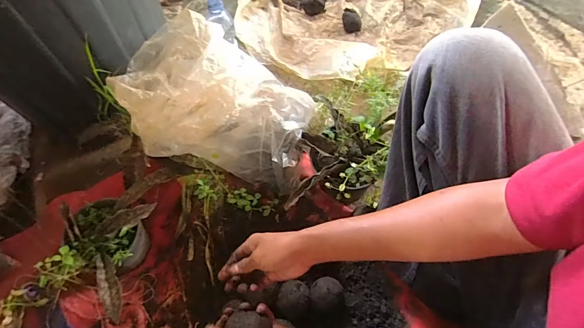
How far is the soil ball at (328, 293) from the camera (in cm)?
61.3
